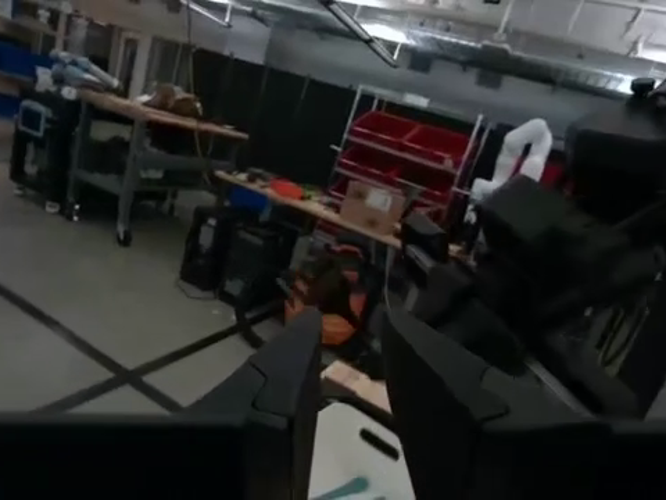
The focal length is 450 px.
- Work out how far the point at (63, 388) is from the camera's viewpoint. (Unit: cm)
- The depth is 175.2 cm.
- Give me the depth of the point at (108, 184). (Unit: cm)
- Close to 335.1 cm.
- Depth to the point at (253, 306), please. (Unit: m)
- Roughly 2.926 m from the viewpoint.
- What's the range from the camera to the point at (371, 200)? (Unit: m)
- I'd estimate 2.678 m.
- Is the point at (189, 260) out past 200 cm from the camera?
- Yep
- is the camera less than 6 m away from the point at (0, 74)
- Yep
